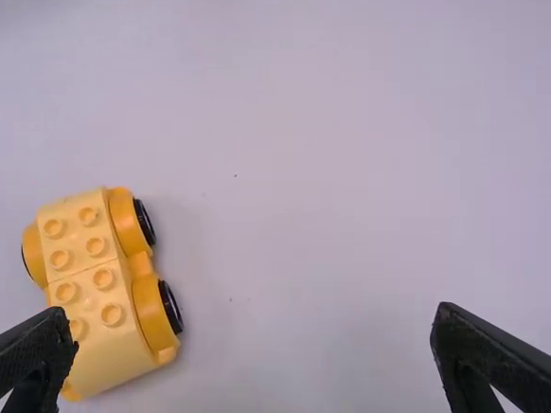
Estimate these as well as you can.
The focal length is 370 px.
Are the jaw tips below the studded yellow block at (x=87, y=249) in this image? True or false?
True.
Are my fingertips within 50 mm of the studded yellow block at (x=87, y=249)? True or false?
False.
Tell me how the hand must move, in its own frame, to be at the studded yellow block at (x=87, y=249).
Left: 73 mm, down: 23 mm, forward: 66 mm.
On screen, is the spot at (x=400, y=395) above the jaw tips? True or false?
False.
